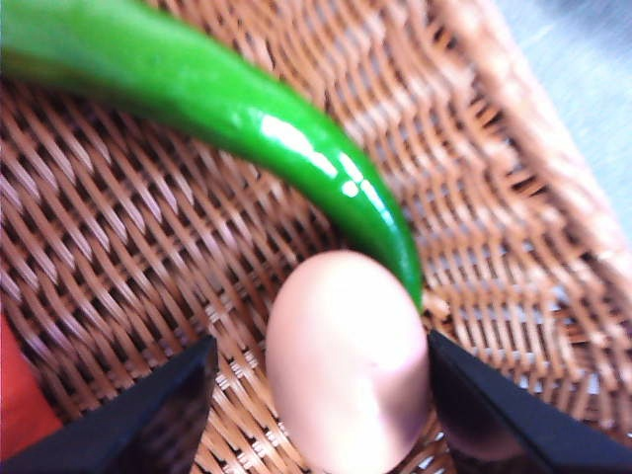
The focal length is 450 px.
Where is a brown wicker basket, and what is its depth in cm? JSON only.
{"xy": [148, 248], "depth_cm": 13.2}
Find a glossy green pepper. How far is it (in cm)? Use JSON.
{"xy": [248, 108], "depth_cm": 10.9}
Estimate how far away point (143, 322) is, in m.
0.132
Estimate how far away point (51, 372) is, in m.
0.125
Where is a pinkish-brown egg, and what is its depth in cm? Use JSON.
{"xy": [346, 365], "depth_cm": 10.2}
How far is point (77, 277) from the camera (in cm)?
12.9
